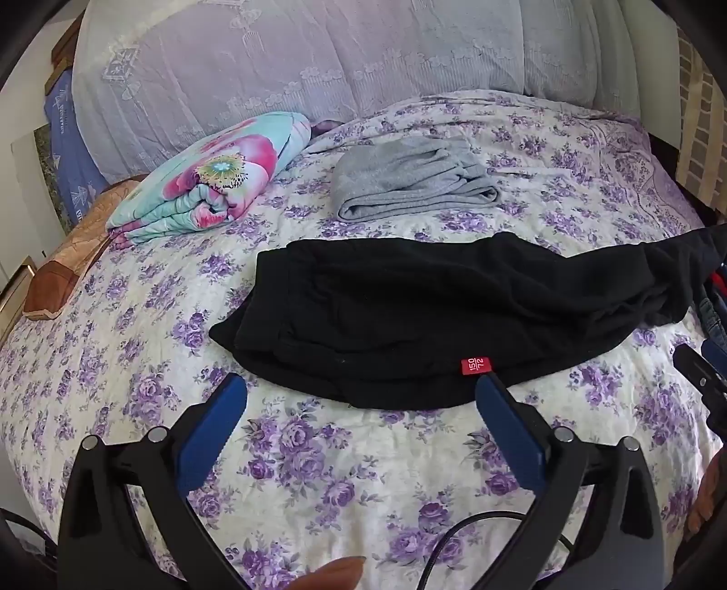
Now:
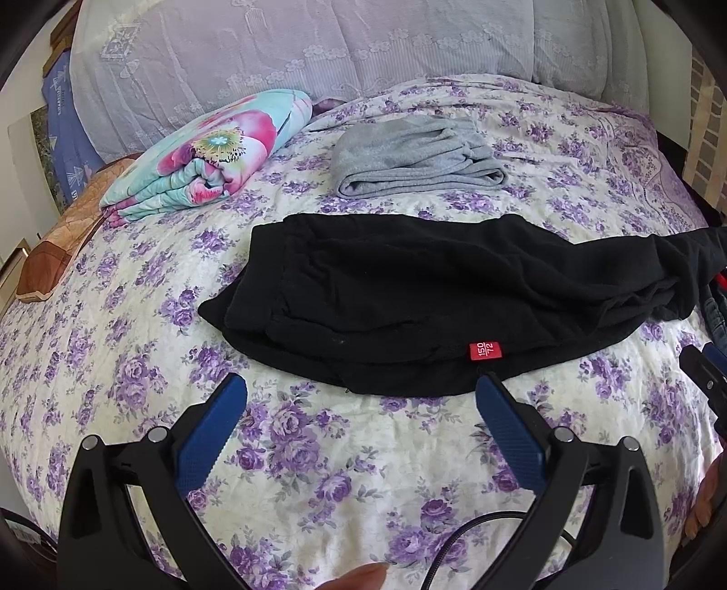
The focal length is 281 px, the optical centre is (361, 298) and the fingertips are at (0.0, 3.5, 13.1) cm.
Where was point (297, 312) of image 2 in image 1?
[302, 334]
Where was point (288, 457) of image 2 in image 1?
[296, 466]
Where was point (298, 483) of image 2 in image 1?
[305, 490]
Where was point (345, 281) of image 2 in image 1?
[346, 304]
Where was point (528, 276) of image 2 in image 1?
[517, 294]
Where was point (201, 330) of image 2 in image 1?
[211, 351]
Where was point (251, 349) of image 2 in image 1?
[259, 368]
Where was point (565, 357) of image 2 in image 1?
[555, 368]
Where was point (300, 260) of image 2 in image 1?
[303, 284]
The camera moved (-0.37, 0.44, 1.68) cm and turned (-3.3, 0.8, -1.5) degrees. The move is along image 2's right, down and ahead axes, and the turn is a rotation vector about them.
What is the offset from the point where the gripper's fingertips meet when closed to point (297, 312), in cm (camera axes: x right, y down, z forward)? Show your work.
Same point in image 1: (302, 334)
Lens distortion: small
Corrected for the turn = (302, 334) rotated by (3.3, -0.8, 1.5) degrees = (298, 316)
Parallax in y = 316 - 312 = 4 px, too small to triangulate
Depth: about 19.8 cm
Right of the camera = (x - centre x) * depth / focal length = (297 - 361) * 19.8 / 281 = -4.5 cm
Down from the camera = (y - centre y) * depth / focal length = (312 - 298) * 19.8 / 281 = 1.0 cm
Offset = (right, down, depth) - fingertips = (-4.5, 1.0, 19.8) - (0.0, 3.5, 13.1) = (-4.5, -2.5, 6.7) cm
Between the fingers? no
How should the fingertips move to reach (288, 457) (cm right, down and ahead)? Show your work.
Same point in image 1: (296, 466)
Lens distortion: too large to triangulate
Depth: about 14.9 cm
Right of the camera: about -4.5 cm
Down from the camera: about 9.8 cm
Offset = (right, down, depth) - fingertips = (-4.5, 9.8, 14.9) - (0.0, 3.5, 13.1) = (-4.5, 6.3, 1.8) cm
Between the fingers? no
